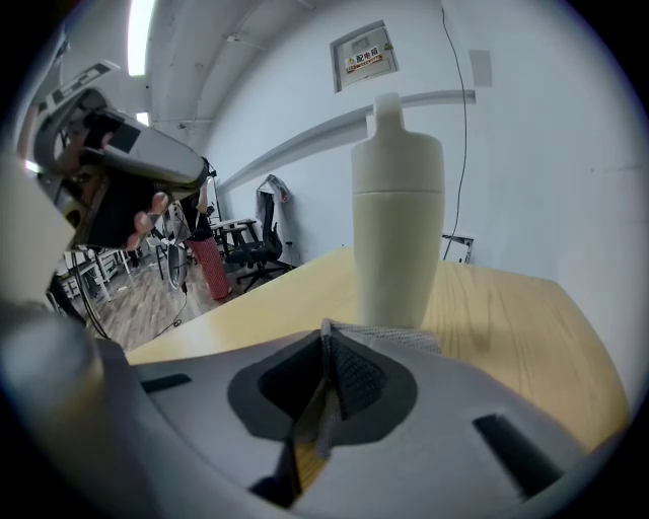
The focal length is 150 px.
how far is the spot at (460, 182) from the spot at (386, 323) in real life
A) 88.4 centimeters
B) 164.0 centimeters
A
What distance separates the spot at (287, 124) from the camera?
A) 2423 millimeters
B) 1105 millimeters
B
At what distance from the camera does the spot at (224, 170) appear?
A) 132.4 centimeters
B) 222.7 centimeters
B
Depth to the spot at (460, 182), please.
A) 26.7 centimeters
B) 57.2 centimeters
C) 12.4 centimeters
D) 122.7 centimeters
B
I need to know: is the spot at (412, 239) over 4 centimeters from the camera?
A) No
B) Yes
B
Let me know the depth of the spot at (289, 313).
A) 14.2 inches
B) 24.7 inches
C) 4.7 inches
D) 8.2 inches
D
